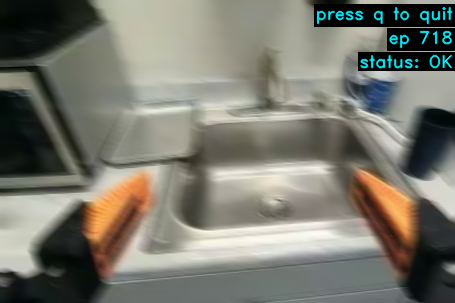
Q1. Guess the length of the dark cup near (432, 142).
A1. 18.2 cm.

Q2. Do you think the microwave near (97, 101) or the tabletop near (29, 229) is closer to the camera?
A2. The tabletop.

